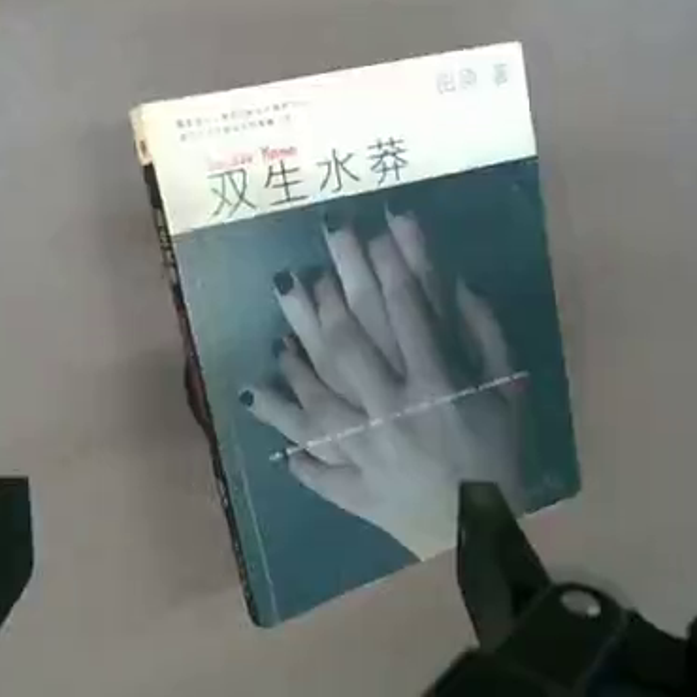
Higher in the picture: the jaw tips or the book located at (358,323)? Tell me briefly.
In the picture, the book located at (358,323) appears higher than the jaw tips.
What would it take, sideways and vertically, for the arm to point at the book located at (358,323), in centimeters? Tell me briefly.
Move 3.5 cm right and 0.4 cm up to align with the book located at (358,323).
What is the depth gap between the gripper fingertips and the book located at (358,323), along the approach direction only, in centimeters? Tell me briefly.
15.1 cm.
